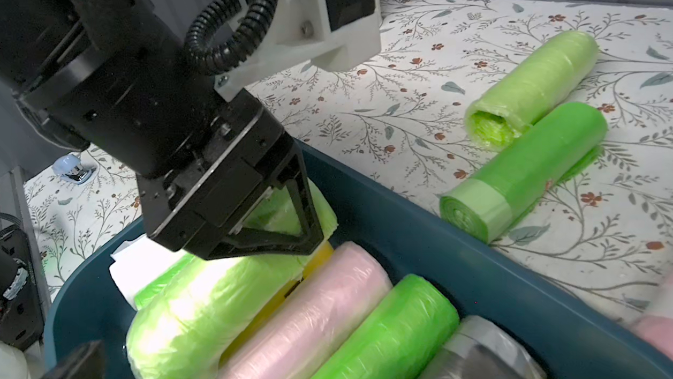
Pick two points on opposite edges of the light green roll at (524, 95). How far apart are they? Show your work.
True span ≈ 14.5 cm
Opposite edges: (472, 140), (593, 37)
Span in pixels = √((593 - 472)² + (140 - 37)²) = 159 px
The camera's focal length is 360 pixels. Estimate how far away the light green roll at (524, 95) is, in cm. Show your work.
Depth = focal length × true span / span in pixels = 360 × 14.5 / 159 = 32.8 cm
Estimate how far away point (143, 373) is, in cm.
19.0
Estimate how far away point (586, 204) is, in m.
0.28
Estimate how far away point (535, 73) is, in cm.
33.6
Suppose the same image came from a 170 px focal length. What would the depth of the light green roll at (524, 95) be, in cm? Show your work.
Depth = focal length × true span / span in pixels = 170 × 14.5 / 159 = 15.5 cm
